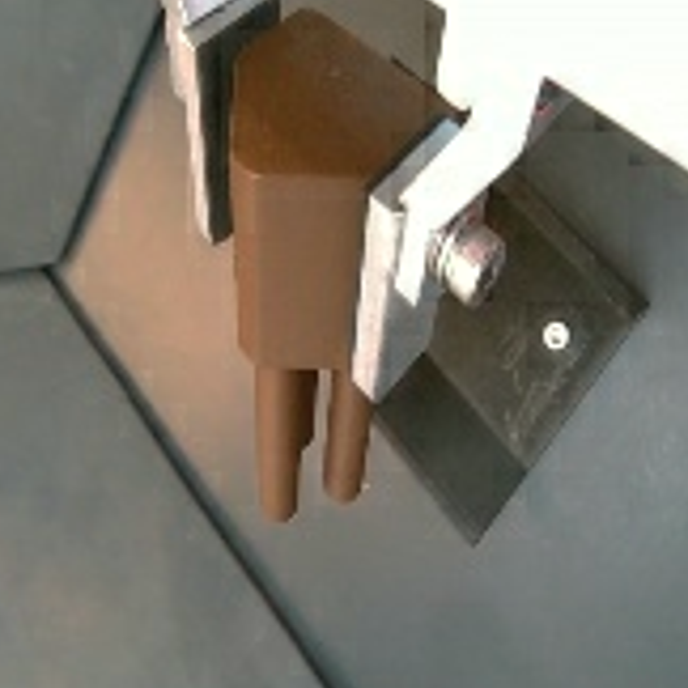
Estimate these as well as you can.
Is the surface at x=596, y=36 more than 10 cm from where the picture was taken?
No.
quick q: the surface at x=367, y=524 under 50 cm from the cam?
Yes.
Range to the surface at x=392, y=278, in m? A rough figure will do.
Somewhere near 0.12 m.
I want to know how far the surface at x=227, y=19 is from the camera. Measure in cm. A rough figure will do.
About 13 cm.
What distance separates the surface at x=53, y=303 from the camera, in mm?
Around 443 mm.
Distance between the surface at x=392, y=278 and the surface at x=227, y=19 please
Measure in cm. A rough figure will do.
Around 5 cm.
